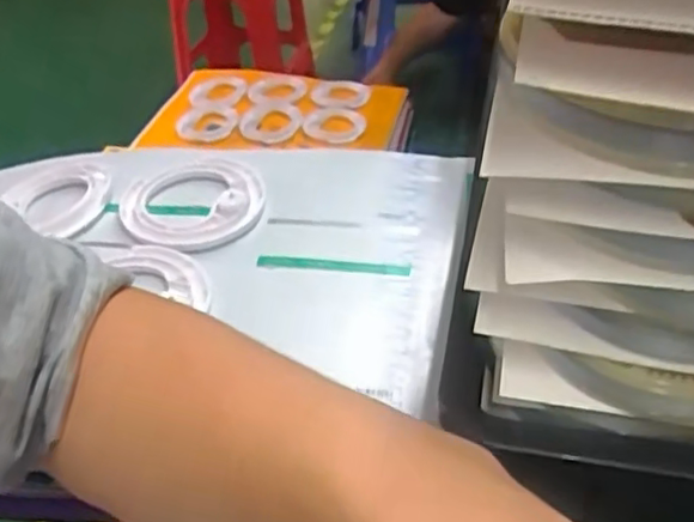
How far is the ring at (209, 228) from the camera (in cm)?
72.1
